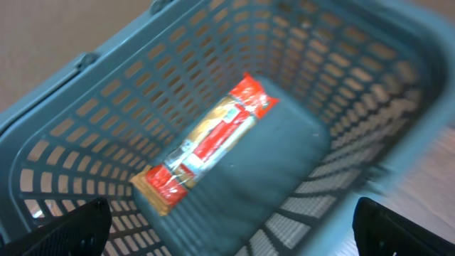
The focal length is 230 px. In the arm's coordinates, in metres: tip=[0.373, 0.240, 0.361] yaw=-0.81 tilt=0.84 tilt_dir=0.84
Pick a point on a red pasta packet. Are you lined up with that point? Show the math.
Red pasta packet: at (165, 182)
Going straight down, the gripper lands at: (243, 218)
Offset right in the picture ≈ -0.138 m
Offset up in the picture ≈ 0.058 m
Picture right, in the arm's axes = (cos(yaw), sin(yaw)) = (cos(-0.81), sin(-0.81)) = (0.689, -0.724)
Picture up, in the arm's axes = (-sin(yaw), cos(yaw)) = (0.724, 0.689)
Move = offset right × picture right + offset up × picture up = -0.138 × (0.689, -0.724) + 0.058 × (0.724, 0.689) = (-0.053, 0.140) m
Goal = tip + move = (0.373, 0.240) + (-0.053, 0.140) = (0.320, 0.380) m
Length of the move = √((-0.053)² + 0.140²) = 0.150 m
Lined up (within 0.02 m)? 0.150 ≥ 0.02, so no
